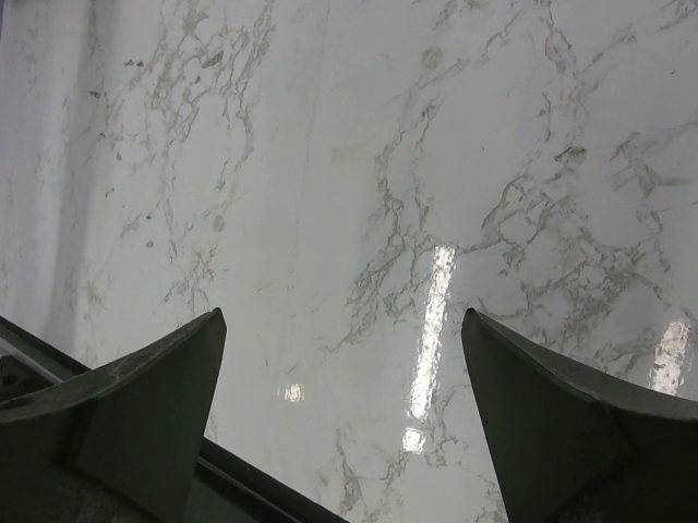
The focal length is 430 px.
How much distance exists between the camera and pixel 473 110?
0.743 feet

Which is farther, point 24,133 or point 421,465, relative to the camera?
point 24,133

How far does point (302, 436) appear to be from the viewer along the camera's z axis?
282 millimetres

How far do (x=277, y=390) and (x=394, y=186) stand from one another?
160 millimetres

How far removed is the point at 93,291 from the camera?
0.434 meters

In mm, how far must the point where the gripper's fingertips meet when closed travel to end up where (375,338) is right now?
110

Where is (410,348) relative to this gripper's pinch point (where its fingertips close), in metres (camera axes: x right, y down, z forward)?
(0.038, 0.028, 0.093)

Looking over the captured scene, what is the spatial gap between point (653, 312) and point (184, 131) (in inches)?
13.77

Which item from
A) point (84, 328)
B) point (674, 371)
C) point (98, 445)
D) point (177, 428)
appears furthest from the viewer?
point (84, 328)

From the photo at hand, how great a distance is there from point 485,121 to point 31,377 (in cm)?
54.5

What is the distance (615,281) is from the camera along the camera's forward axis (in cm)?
18.9

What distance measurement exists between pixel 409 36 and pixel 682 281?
18.9 cm

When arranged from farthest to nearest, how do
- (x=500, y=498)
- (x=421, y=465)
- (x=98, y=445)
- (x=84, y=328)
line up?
(x=84, y=328) → (x=421, y=465) → (x=500, y=498) → (x=98, y=445)

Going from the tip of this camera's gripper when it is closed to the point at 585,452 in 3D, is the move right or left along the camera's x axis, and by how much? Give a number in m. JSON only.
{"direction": "right", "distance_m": 0.043}

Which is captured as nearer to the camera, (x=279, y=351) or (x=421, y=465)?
(x=421, y=465)

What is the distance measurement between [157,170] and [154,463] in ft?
1.101

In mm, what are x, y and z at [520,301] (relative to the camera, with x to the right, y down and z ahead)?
(86, 19, 211)

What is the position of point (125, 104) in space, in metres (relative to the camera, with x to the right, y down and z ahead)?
(-0.216, -0.155, 0.413)

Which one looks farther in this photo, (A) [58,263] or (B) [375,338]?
(A) [58,263]

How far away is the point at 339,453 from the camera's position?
266mm

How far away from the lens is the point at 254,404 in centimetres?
30.7

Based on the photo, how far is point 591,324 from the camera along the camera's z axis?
0.636 ft

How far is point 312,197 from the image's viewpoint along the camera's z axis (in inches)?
11.17

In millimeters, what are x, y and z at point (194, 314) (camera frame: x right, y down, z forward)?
(-124, 42, 345)

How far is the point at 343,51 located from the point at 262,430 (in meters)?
0.264

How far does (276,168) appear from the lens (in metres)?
0.302

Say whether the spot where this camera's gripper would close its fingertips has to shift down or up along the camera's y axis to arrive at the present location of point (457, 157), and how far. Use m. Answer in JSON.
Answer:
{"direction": "up", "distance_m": 0.078}
